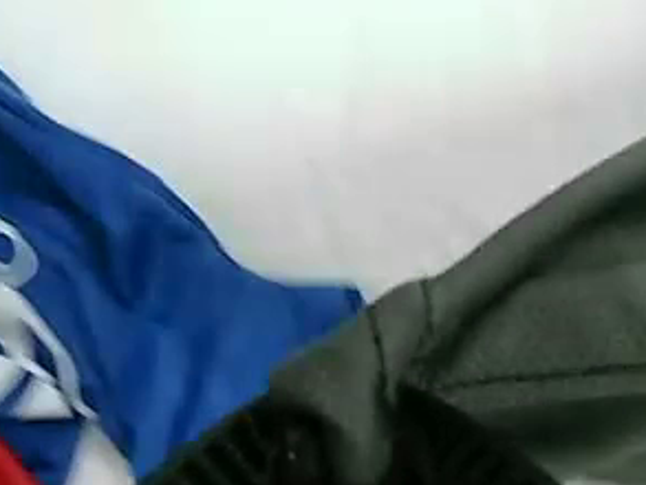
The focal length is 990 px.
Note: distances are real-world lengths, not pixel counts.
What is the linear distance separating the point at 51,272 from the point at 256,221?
73 millimetres

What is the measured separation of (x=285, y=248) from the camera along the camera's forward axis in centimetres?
34.6

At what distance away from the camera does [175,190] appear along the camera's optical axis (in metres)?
0.36

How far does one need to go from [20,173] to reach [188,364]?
3.96 inches

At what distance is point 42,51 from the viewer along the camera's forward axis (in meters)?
0.39

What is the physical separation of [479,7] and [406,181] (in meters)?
0.07

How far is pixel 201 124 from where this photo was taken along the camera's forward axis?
1.195 ft

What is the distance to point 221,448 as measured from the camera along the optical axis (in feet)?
0.38

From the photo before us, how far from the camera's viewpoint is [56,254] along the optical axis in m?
0.36

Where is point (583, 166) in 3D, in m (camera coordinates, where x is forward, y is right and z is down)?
(0.318, 0.084, -0.025)

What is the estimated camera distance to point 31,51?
39.1cm

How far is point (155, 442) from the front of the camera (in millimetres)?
322

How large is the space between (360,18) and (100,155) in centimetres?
10.4

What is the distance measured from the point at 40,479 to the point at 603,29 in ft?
0.79

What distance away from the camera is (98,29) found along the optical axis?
38.4 cm

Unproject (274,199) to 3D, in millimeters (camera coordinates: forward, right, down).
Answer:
(351, -17, -15)

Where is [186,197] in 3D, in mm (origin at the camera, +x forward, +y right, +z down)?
(361, -48, -16)

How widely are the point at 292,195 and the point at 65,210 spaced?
8.2cm
